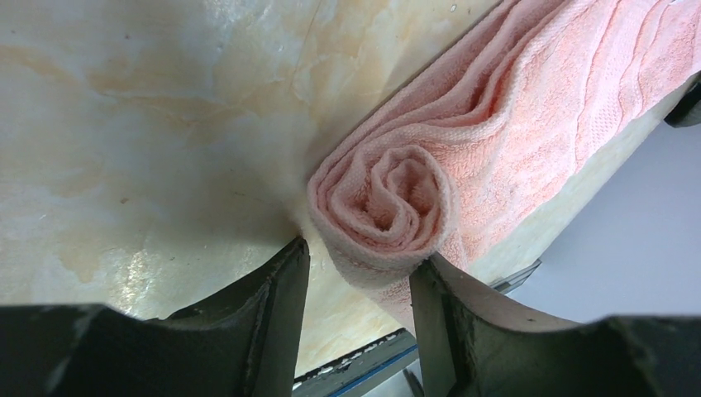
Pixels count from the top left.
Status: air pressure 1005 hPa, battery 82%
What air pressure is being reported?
1005 hPa
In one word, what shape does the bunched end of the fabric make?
spiral
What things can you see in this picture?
a pink cloth, a marbled surface, black gripper fingers
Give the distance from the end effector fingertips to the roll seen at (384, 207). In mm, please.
Close to 32 millimetres.
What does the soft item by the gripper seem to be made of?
terry cloth
